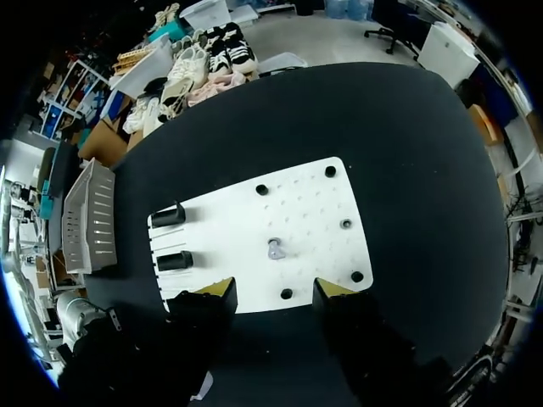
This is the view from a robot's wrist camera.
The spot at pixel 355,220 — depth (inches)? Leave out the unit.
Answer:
7.3
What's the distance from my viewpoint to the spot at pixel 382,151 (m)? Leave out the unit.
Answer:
0.195
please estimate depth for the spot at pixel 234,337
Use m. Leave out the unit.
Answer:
0.201
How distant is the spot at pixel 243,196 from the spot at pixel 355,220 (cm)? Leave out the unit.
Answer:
13.3
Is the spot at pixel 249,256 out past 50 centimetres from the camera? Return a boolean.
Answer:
False
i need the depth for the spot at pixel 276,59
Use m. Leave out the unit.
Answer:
1.111
